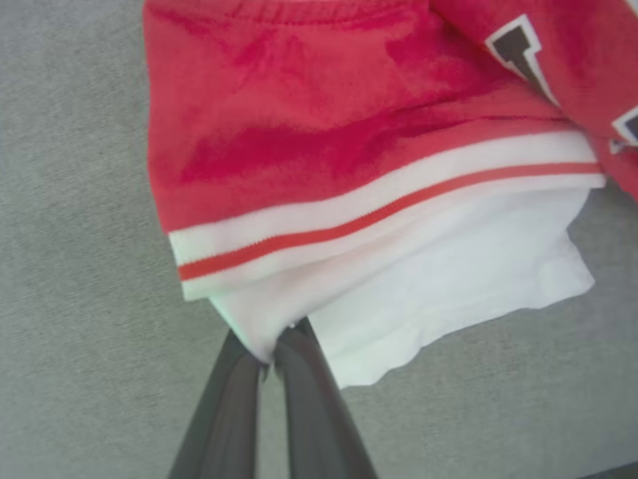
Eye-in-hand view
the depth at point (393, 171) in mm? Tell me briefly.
The distance between the lens and point (393, 171) is 117 mm.
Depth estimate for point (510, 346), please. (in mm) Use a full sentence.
From the look of it, point (510, 346) is 157 mm from the camera.
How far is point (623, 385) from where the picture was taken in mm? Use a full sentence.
The distance between the camera and point (623, 385) comes out to 167 mm.
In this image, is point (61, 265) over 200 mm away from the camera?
Nope.
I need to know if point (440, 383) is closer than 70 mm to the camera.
Nope.
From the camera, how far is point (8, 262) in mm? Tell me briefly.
Measured from the camera, point (8, 262) is 149 mm away.
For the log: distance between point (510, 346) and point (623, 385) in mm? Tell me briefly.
The distance of point (510, 346) from point (623, 385) is about 63 mm.
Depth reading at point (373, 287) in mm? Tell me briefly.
Point (373, 287) has a depth from the camera of 130 mm.
